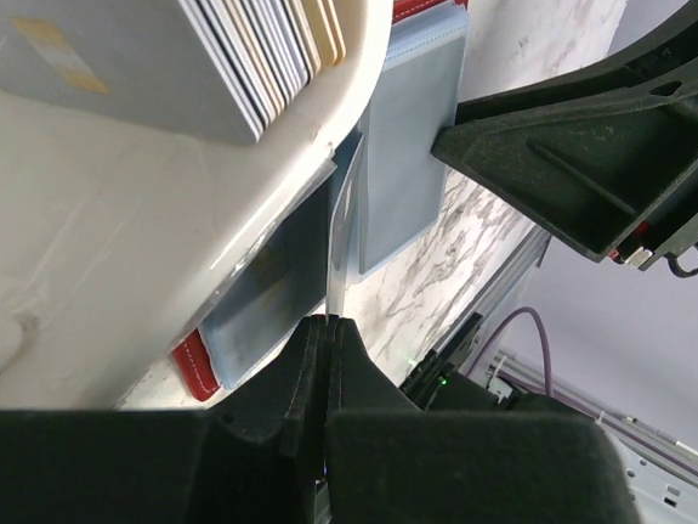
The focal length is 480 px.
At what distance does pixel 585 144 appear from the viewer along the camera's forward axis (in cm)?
17.7

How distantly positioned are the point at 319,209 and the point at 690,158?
0.431 feet

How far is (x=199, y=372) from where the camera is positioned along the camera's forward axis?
0.527 ft

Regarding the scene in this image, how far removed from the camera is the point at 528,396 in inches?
17.29

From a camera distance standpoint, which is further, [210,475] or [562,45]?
[562,45]

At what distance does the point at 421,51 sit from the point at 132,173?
0.400 ft

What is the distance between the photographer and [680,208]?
0.602 ft

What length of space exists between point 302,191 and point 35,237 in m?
0.04

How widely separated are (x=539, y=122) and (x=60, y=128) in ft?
0.52

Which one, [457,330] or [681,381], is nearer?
[457,330]

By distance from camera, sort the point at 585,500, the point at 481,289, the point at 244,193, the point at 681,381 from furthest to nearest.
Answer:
the point at 681,381 > the point at 481,289 > the point at 244,193 > the point at 585,500

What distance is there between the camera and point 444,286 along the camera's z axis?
37.0 centimetres

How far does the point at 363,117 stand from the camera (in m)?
0.15

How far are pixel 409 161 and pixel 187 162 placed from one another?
5.31 inches

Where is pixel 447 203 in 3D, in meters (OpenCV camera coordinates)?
(0.060, -0.036, 0.291)

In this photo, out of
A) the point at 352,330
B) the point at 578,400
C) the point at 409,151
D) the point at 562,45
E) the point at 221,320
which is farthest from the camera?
the point at 578,400

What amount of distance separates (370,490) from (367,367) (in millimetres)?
70

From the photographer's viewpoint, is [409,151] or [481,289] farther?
[481,289]

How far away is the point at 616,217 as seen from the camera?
0.612ft

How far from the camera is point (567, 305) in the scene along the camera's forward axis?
0.69 m

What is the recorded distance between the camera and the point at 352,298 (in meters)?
0.24

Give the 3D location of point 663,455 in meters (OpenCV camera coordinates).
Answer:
(0.469, 0.288, 0.697)

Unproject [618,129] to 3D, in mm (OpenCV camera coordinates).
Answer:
(98, -48, 171)
